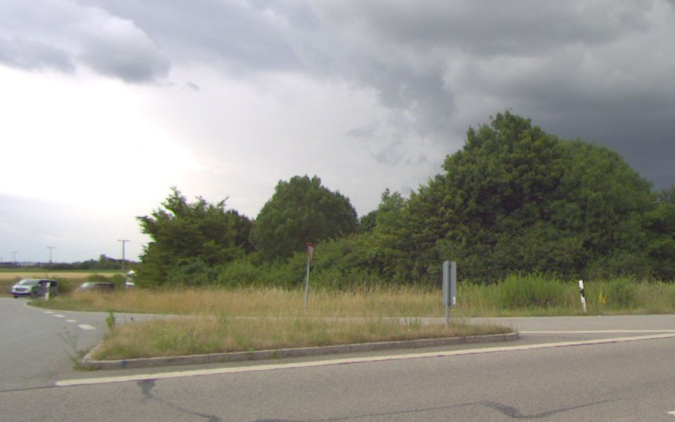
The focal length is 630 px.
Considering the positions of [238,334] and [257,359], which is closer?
[257,359]

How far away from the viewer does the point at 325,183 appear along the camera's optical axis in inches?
2061

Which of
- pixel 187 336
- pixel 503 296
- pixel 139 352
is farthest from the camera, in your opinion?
pixel 503 296

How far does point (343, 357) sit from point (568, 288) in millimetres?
11821

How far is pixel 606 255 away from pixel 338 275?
13.7 m

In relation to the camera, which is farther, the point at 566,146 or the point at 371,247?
the point at 566,146

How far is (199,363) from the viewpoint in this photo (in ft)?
26.7

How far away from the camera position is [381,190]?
34695 mm

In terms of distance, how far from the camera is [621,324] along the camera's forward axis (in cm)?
1156

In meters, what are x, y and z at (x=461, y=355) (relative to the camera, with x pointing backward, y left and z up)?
(-8.46, -1.71, -1.92)

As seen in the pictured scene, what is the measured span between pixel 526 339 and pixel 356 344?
2.79 m

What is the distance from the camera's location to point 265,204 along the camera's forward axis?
4450 cm

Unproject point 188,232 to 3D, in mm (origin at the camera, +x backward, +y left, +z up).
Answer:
(-40320, 8852, -1358)

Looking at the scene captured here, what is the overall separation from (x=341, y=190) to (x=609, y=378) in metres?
46.4

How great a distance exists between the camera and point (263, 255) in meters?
43.0

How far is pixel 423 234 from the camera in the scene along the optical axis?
33883mm

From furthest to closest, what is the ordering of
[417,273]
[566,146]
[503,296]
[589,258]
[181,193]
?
[181,193]
[566,146]
[417,273]
[589,258]
[503,296]

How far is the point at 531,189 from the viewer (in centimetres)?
3123

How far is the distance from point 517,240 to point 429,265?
14.5 feet

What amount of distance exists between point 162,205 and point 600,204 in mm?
26509

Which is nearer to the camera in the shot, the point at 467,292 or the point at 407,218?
the point at 467,292

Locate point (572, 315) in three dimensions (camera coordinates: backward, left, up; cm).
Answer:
(-1408, -551, -237)

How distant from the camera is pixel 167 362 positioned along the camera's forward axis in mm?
8361
